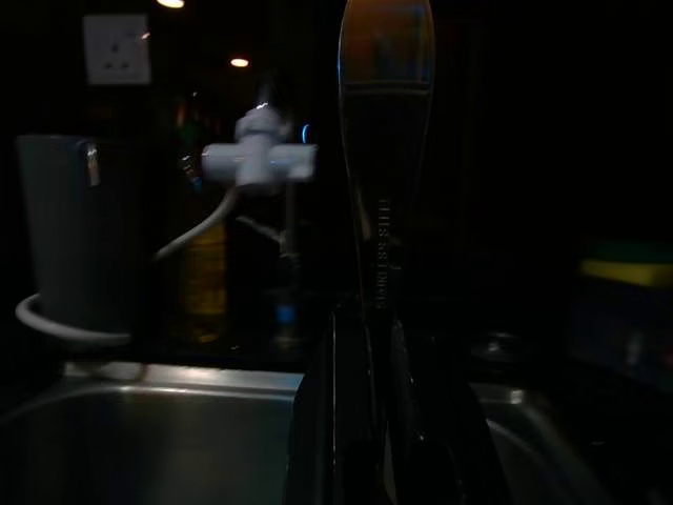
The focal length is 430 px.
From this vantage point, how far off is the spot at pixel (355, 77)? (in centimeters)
8.7 cm
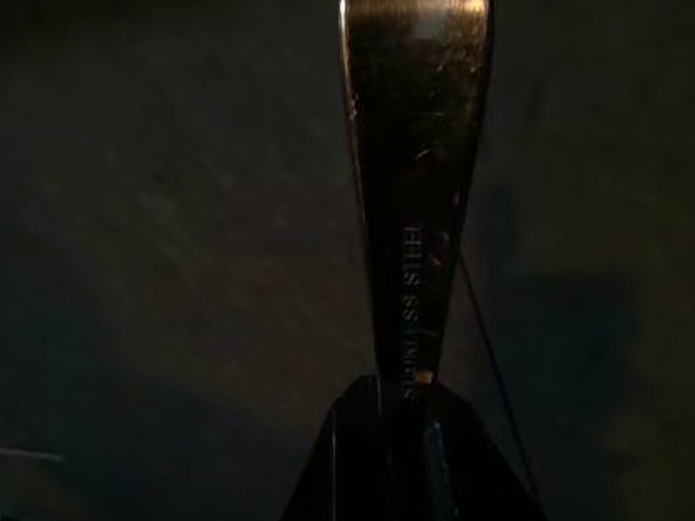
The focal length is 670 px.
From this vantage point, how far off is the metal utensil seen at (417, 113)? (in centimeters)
7.4 cm
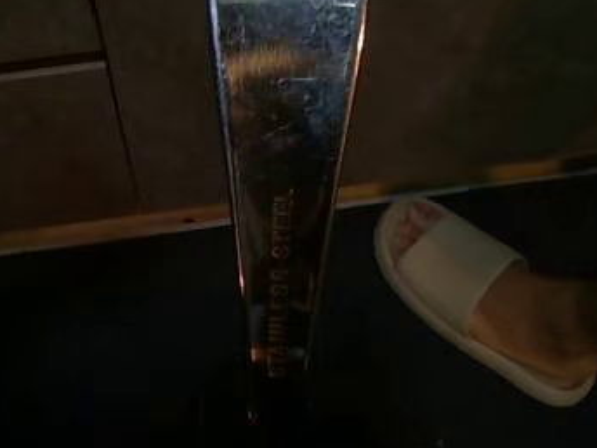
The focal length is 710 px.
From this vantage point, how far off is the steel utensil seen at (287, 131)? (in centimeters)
7.3 cm
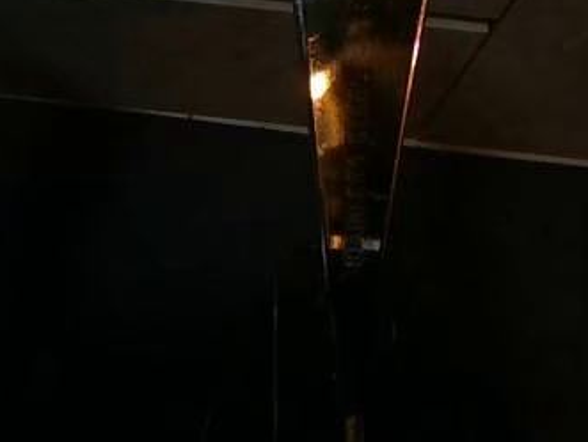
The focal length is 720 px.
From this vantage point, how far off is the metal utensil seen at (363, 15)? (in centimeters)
7.2 cm
